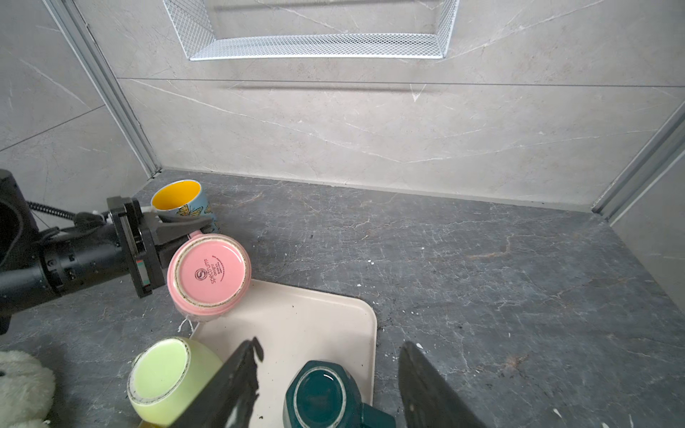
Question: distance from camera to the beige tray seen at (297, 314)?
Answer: 384mm

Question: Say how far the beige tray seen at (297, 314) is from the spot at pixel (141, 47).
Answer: 653mm

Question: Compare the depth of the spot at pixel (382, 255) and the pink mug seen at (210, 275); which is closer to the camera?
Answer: The pink mug seen at (210, 275)

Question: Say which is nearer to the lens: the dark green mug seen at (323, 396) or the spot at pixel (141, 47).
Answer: The dark green mug seen at (323, 396)

